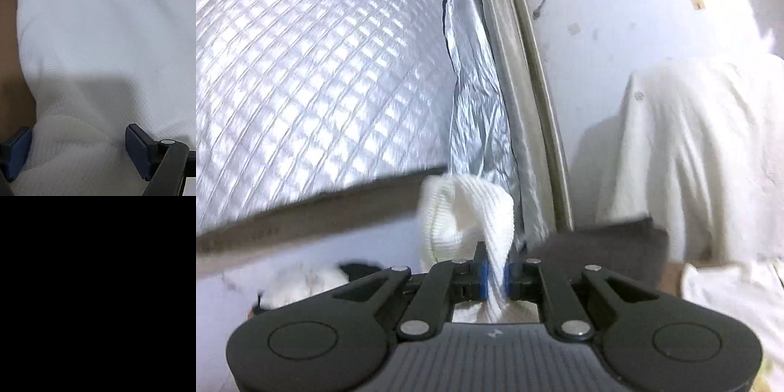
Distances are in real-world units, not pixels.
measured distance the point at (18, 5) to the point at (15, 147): 8 in
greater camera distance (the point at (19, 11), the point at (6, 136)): The point at (19, 11)
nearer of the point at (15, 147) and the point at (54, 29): The point at (15, 147)
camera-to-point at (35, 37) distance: 9 in
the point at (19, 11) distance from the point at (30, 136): 7 in
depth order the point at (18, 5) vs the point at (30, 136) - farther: The point at (18, 5)
